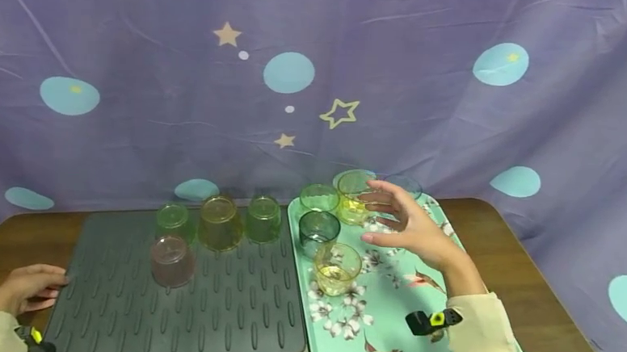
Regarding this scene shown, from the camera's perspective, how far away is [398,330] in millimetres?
641

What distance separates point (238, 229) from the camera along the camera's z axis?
0.714 metres

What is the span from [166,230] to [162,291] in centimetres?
11.0

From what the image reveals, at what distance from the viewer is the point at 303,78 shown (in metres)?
0.541

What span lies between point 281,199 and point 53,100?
45.6cm

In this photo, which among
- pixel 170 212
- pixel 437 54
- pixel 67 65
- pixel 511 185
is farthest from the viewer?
pixel 511 185

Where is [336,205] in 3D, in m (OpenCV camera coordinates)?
(0.042, 0.061, 0.749)

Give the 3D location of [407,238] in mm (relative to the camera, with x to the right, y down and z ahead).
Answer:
(121, 90, 539)

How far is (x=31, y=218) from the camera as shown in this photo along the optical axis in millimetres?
727

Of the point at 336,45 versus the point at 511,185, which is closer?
the point at 336,45

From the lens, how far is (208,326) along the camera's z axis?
602 mm

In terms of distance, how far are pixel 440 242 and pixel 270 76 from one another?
33.2 centimetres

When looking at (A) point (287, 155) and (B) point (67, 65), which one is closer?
(B) point (67, 65)

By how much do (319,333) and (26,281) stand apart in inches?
17.67

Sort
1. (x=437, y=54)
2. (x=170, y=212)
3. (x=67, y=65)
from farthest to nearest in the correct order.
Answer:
(x=170, y=212) → (x=437, y=54) → (x=67, y=65)

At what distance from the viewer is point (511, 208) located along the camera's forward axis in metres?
0.827

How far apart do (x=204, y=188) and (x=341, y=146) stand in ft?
0.885

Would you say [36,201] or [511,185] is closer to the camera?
[36,201]

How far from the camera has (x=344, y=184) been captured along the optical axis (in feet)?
2.616

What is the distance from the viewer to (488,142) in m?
0.725

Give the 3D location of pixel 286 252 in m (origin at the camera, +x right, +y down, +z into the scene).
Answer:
(-0.051, 0.154, 0.715)

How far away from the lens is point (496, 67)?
60.6 centimetres

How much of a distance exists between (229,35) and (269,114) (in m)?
0.153
